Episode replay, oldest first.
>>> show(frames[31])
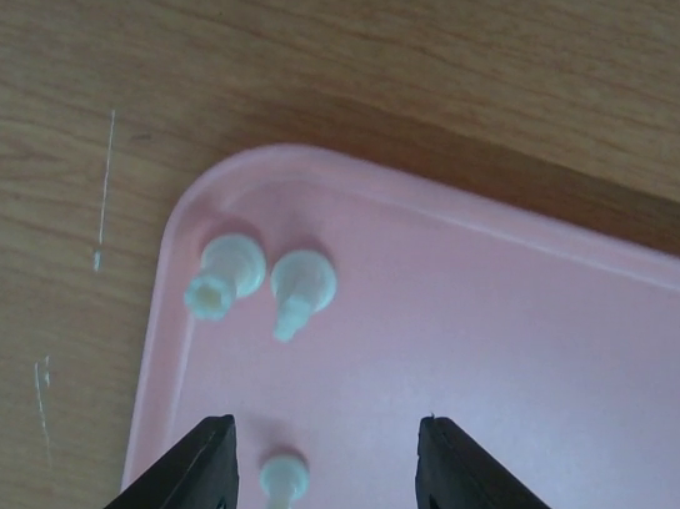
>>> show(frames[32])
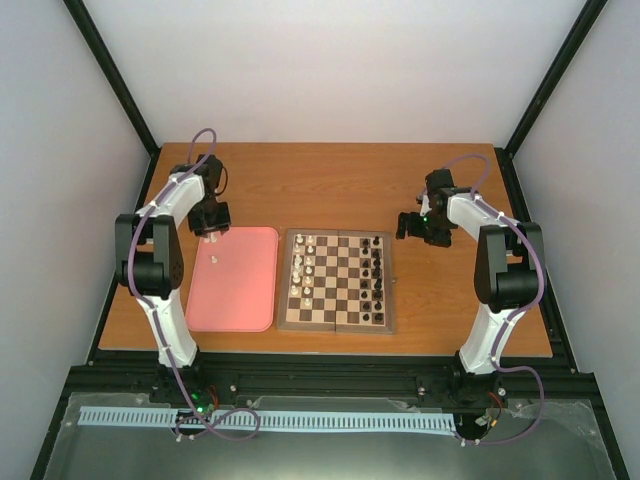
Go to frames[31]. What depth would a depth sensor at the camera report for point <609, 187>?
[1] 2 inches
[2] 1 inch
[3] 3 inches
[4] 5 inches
4
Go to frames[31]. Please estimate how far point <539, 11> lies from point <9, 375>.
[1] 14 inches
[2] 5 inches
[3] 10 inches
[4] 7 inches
4
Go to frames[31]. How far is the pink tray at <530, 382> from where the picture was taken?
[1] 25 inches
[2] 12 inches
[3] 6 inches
3
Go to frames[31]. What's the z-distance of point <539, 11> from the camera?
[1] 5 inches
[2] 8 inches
1
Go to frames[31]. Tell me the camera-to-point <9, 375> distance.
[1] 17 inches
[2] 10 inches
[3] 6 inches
3
